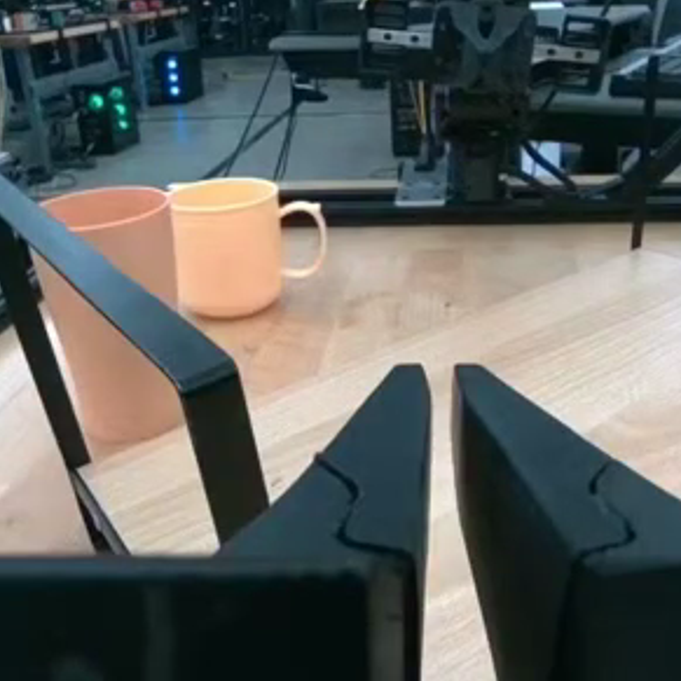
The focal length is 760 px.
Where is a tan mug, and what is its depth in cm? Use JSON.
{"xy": [228, 209], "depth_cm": 53.9}
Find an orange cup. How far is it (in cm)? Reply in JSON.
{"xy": [118, 232], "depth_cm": 38.1}
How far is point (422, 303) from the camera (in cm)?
58.3
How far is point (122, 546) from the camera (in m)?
0.285
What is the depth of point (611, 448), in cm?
32.3
